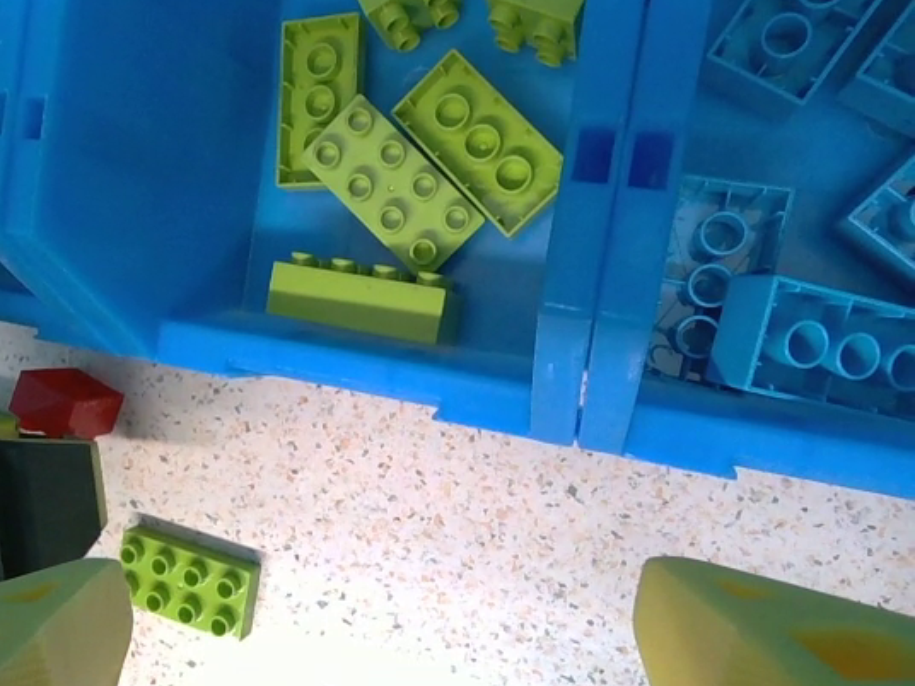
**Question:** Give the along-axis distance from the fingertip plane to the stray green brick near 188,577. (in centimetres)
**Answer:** 13.7 centimeters

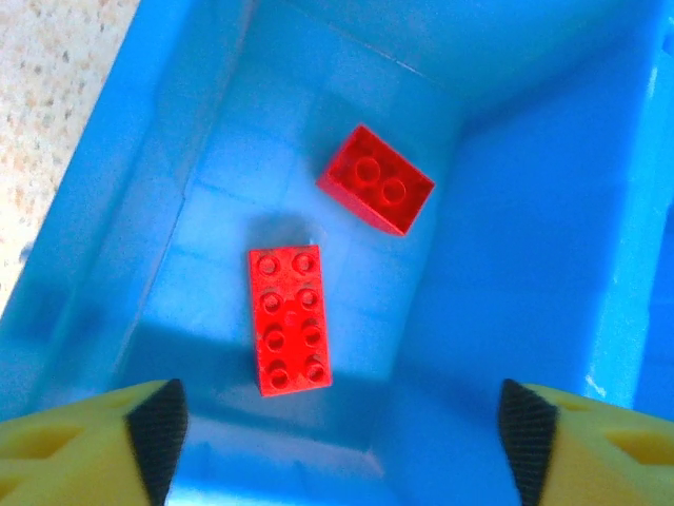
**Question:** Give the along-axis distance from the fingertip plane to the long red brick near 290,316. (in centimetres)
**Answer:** 8.2 centimeters

